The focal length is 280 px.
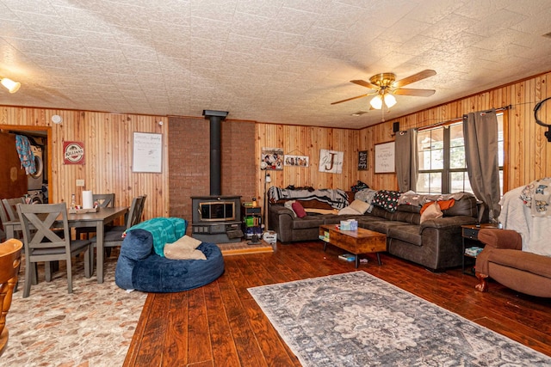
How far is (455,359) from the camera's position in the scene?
183 cm

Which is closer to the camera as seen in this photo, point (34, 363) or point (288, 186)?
point (34, 363)

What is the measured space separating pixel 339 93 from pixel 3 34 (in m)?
3.83

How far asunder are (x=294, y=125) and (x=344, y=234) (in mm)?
3326

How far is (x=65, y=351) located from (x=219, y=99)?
3.68 meters

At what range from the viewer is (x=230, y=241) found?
5098 millimetres

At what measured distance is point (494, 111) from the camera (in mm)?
3889

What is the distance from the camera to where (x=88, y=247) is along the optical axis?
3312 millimetres

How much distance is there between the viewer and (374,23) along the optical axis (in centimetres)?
235

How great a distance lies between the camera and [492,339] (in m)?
2.06

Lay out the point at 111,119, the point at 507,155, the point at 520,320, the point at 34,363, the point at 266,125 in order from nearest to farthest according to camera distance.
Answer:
1. the point at 34,363
2. the point at 520,320
3. the point at 507,155
4. the point at 111,119
5. the point at 266,125

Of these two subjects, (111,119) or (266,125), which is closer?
(111,119)

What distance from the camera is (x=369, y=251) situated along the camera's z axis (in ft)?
12.2

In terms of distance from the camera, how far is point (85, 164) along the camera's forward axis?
5246 millimetres

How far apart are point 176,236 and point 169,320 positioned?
1.41m

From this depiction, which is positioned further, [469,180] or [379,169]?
[379,169]

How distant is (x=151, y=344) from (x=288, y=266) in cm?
211

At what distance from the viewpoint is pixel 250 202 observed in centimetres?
611

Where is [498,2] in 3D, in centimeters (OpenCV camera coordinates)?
(166, -136, 207)

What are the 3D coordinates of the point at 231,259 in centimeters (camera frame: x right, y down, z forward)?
(-68, 115, 423)

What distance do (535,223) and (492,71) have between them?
1.85m

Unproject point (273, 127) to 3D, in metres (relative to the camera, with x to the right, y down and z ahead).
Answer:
(-0.05, -1.28, 6.35)

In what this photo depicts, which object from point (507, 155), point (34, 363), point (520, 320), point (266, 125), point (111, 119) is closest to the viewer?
point (34, 363)
